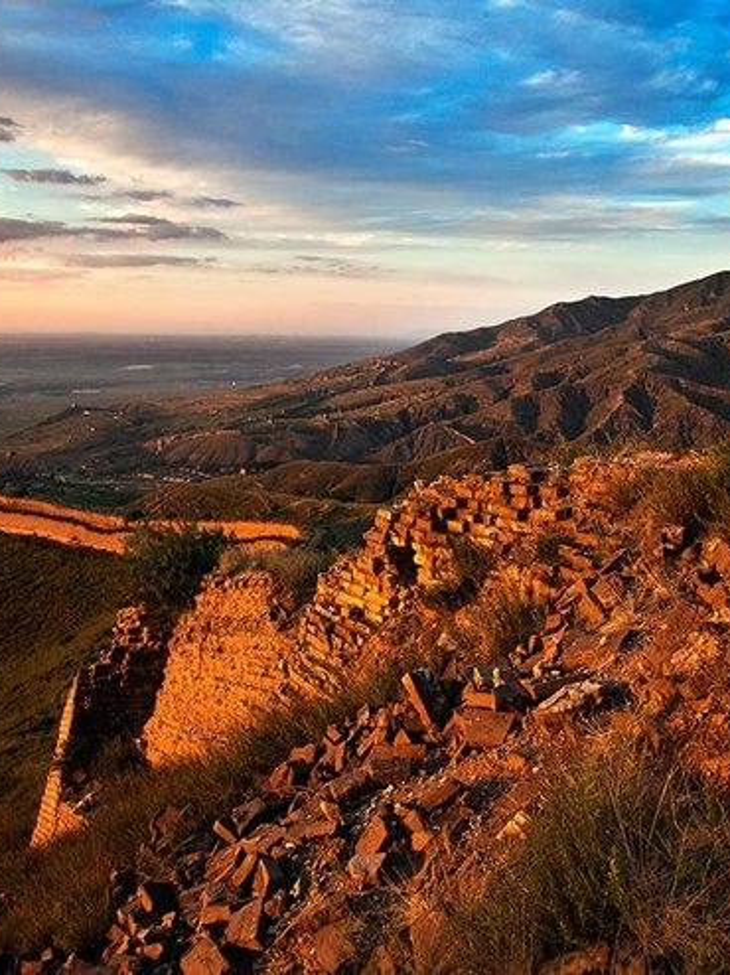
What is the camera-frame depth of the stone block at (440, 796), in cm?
477.7
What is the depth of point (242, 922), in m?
4.582
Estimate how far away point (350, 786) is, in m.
5.539
